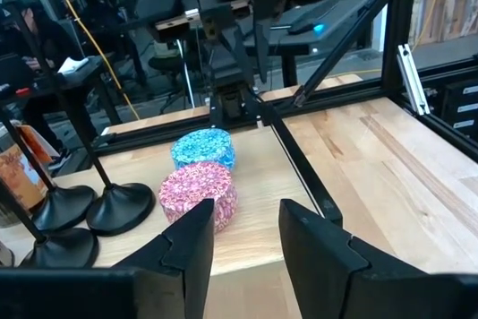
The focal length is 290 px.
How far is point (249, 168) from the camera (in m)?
0.312
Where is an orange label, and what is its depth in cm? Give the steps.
Pixel: (16, 172)
Endpoints: (2, 153), (38, 202)
Size in the image = √((38 − 2)² + (202 − 153)²) = 61 px
Physical size ≈ 6.4 cm
Depth = focal length × physical size / size in the image = 290 × 6.4 / 61 = 30.4 cm
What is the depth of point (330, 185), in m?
0.481
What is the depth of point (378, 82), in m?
0.717
